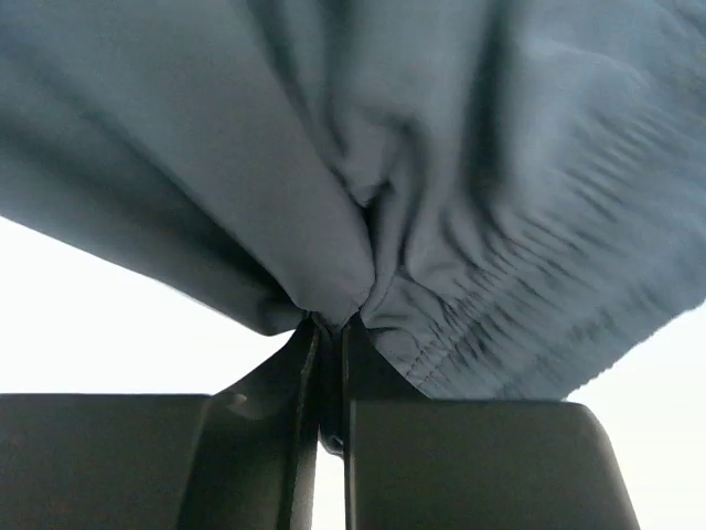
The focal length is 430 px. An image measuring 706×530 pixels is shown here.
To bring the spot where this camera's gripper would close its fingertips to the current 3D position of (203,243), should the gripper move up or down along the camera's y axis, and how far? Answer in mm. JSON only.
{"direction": "up", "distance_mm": 25}

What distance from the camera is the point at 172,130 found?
0.109m

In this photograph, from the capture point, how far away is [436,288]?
14.0 centimetres

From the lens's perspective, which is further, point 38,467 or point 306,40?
point 306,40

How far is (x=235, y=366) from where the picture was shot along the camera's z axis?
0.499 ft

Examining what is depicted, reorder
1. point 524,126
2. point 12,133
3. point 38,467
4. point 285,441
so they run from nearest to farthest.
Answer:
1. point 38,467
2. point 285,441
3. point 12,133
4. point 524,126

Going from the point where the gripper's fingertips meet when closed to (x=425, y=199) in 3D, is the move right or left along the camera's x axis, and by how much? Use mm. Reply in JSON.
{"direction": "right", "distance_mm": 28}

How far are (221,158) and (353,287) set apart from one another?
5.2 cm

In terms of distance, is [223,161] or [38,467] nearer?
[38,467]

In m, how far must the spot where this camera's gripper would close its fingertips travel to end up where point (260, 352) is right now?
0.029

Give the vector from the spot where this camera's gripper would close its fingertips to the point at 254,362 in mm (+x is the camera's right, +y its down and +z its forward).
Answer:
(-29, 16, 3)

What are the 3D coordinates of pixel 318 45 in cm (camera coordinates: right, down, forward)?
(-0.9, -5.7, 10.9)

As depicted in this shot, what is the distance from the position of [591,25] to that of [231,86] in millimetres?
102

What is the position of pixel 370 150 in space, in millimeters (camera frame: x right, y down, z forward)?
(5, -35, 124)

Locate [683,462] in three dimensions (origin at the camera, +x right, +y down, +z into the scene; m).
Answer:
(0.176, 0.102, 0.228)

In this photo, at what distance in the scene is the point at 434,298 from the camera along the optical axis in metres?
0.142

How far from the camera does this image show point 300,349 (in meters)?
0.108

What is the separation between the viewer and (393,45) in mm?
110

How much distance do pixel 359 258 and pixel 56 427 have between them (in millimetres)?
100

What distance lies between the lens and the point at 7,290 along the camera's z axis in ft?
0.440

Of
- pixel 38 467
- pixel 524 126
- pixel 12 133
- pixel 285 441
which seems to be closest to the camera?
pixel 38 467

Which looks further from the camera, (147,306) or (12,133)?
(147,306)

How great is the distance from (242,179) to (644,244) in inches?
5.22

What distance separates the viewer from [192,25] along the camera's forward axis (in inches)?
3.90

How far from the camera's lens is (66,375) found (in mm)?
150

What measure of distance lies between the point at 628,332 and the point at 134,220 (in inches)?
6.79

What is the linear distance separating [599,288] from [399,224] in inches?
2.99
